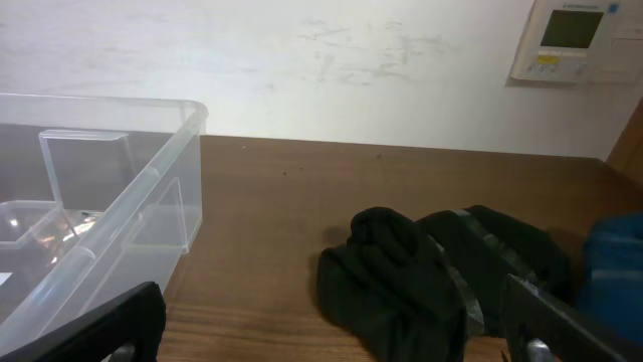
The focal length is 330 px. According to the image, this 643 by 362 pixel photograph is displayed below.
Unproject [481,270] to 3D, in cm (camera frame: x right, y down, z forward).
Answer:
(14.4, 8.1, 28.7)

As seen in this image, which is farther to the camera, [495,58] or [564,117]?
[564,117]

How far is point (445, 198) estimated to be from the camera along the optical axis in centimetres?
47.2

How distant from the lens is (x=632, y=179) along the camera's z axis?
0.565 metres

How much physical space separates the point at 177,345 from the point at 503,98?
0.616m

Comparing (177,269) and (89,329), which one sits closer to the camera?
(89,329)

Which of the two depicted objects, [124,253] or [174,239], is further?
[174,239]

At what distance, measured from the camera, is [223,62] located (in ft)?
1.847

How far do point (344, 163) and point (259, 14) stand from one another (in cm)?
27.8

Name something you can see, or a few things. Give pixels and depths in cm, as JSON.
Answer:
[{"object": "wall control panel", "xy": [573, 41], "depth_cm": 52.4}, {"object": "black garment", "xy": [432, 277], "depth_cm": 25.7}]

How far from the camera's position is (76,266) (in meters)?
0.153

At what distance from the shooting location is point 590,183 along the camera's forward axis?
1.769 feet

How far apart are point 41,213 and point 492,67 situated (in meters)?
0.687

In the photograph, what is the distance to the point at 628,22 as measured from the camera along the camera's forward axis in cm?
51.0

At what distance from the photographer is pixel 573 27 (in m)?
0.514

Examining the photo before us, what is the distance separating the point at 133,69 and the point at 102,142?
0.924 feet

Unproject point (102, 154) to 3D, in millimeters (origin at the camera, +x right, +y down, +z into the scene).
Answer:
(-238, -28, 357)

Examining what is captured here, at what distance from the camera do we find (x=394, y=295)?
25.8 centimetres
